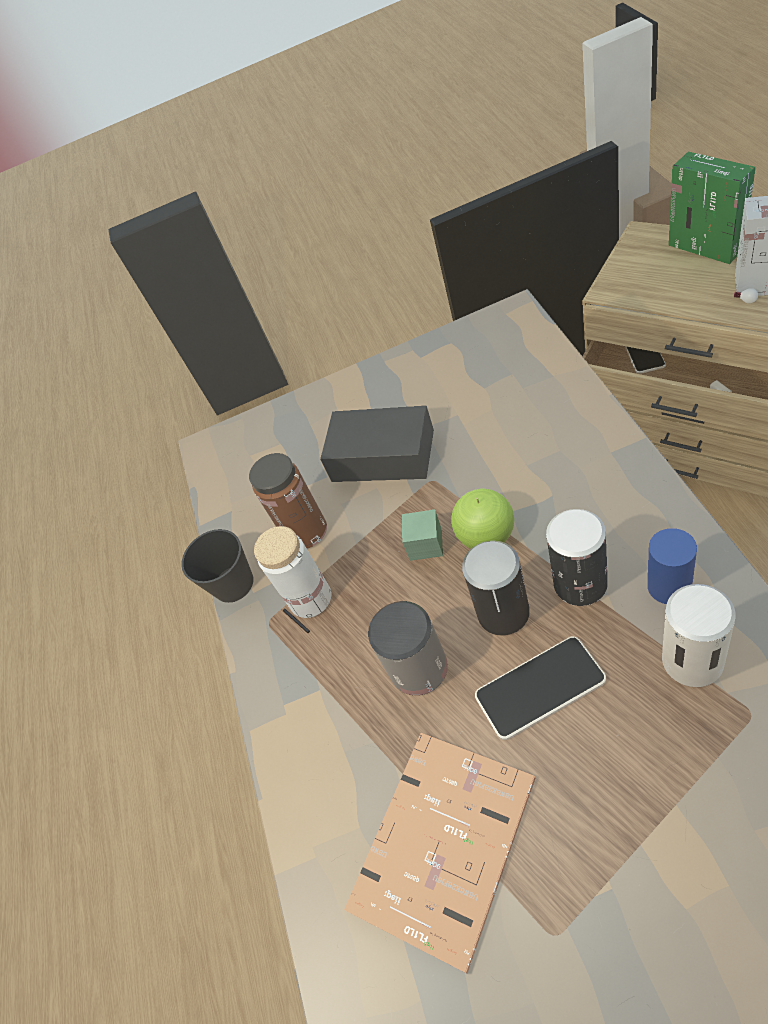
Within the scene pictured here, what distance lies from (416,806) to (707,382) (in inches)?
55.55

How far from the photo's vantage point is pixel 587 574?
0.886 meters

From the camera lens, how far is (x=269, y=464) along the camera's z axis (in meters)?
1.018

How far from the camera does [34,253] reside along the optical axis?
382.3 centimetres

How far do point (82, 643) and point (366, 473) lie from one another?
1.527m

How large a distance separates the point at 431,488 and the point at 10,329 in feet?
9.941

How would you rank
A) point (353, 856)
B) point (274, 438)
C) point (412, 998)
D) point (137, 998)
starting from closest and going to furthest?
point (412, 998)
point (353, 856)
point (274, 438)
point (137, 998)

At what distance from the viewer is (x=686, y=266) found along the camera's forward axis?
1798 millimetres

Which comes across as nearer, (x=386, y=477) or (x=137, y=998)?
(x=386, y=477)

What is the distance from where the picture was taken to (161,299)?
7.745 ft

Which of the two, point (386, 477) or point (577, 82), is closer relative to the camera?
point (386, 477)

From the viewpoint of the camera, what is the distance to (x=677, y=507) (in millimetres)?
997

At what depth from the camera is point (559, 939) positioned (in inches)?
29.48

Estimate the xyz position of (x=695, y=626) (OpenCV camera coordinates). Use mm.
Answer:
(314, 115, 771)

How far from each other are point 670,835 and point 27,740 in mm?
1911

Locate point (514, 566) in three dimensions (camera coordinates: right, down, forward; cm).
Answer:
(14.7, 6.1, 86.4)

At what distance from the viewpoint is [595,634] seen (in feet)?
3.028
